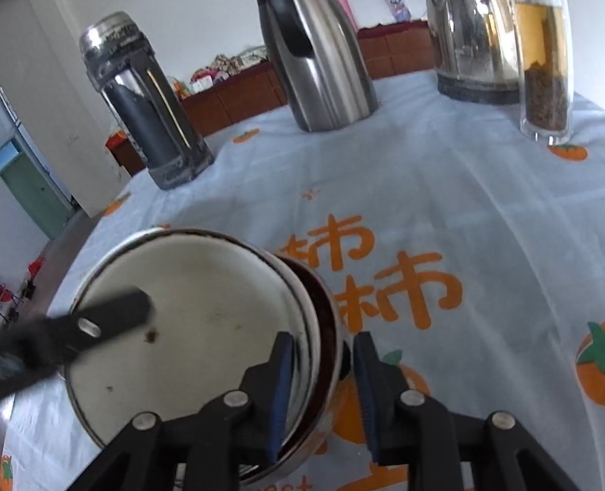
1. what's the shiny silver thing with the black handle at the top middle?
it looks like a stainless steel jug or thermos pitcher.
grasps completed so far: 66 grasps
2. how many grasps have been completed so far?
66 grasps have been completed so far.
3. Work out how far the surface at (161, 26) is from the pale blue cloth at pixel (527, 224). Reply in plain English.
They're about 285.2 centimeters apart.
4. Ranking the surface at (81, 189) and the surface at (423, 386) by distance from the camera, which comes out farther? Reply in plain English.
The surface at (81, 189) is more distant.
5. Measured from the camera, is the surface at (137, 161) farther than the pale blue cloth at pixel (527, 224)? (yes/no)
yes
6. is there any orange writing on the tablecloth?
yes, there are big orange characters printed on it.
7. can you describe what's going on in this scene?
a black gripper is reaching over a table covered with a pale cloth printed with orange fruit and lettering. a round, cream-coloured lidded container sits in front of it, with a dark flask, metal jugs and a clear bottle of amber liquid further back. behind the table there's a reddish-brown piece of furniture with clutter on top.
